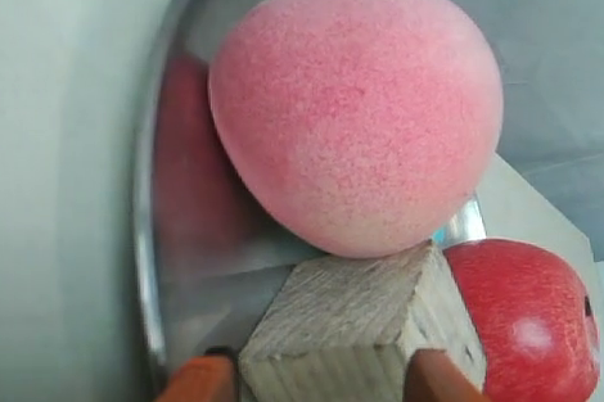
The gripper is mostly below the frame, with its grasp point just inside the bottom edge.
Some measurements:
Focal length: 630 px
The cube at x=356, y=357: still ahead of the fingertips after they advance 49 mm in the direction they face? No
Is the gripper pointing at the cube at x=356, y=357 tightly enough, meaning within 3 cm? Yes
